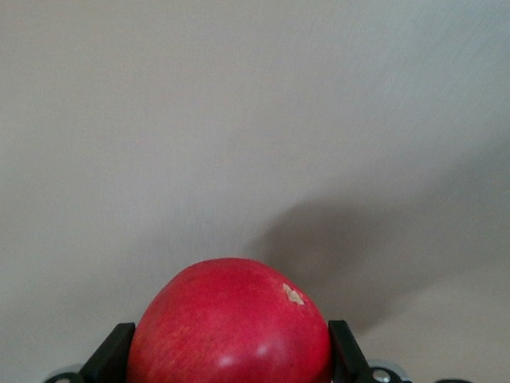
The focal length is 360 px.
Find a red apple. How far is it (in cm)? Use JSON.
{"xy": [230, 344], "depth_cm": 11.6}
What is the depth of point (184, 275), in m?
0.14
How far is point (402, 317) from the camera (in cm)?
19.2
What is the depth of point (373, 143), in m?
0.18
